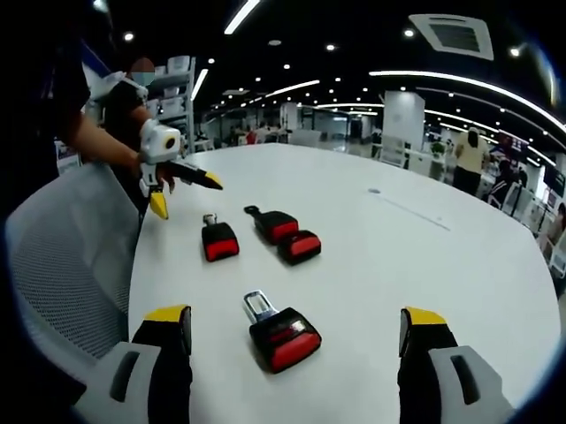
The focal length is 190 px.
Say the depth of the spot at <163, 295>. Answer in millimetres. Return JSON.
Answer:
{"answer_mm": 187}
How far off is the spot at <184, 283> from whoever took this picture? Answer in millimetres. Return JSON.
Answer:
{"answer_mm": 213}
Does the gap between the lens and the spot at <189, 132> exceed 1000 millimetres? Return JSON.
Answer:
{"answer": true}
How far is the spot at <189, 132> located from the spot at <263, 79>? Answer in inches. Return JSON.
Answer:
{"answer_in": 166.9}
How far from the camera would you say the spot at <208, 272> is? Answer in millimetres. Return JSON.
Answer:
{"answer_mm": 236}
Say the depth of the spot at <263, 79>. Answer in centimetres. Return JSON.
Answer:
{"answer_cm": 458.6}
